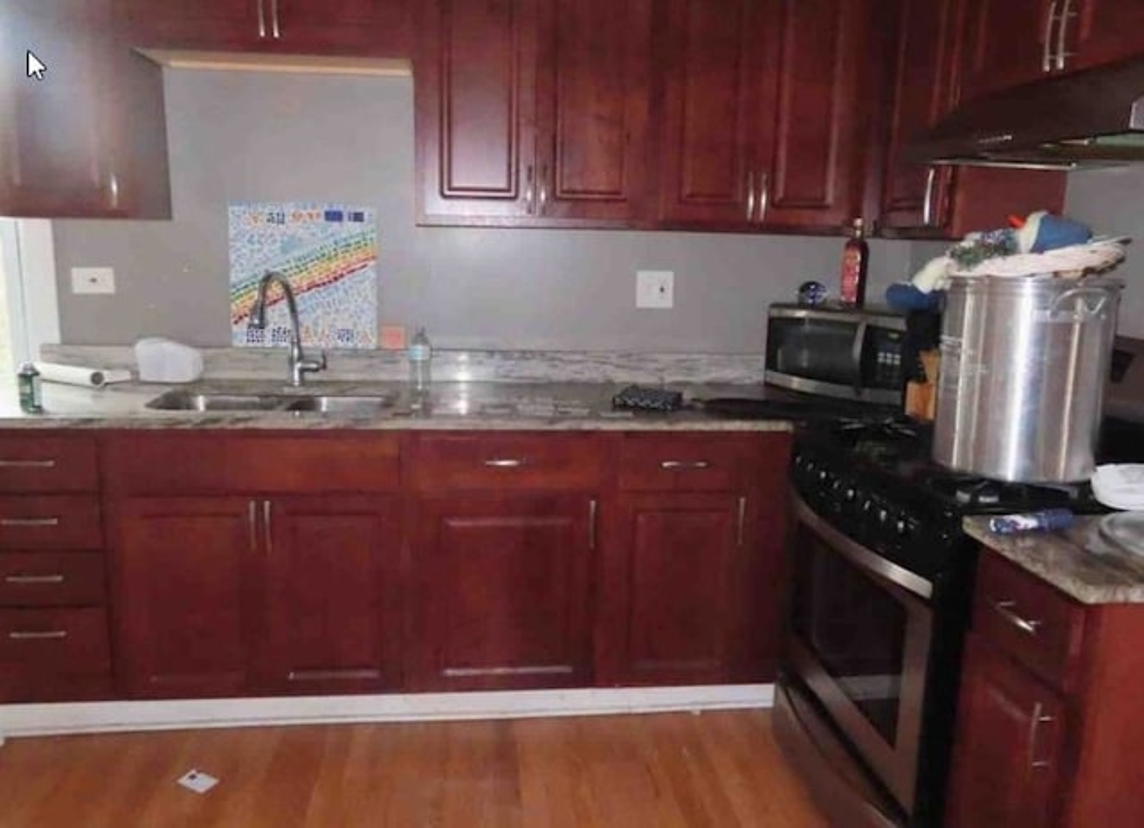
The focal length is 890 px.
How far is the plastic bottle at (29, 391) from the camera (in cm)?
235.7
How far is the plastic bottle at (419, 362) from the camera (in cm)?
289.8
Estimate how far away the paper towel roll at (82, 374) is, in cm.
263.3
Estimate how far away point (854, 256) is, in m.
2.873
